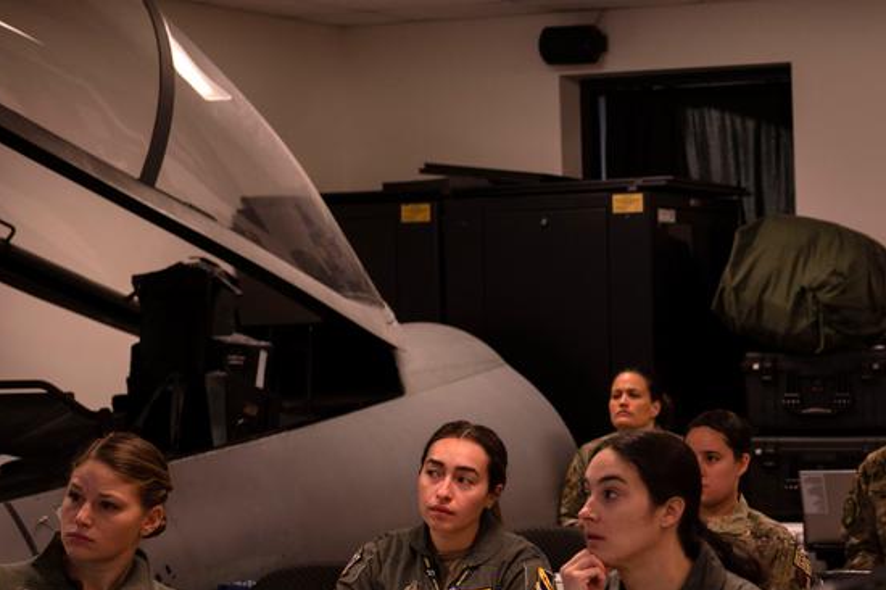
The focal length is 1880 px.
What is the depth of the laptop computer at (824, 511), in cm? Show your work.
Opposite edges: (829, 469), (829, 544)
Real size ~ 28.7 cm
Size in pixels = 544 - 469 = 75 px
Distance = focal length * real size / size in pixels = 1880 * 28.7 / 75 = 719.4 cm
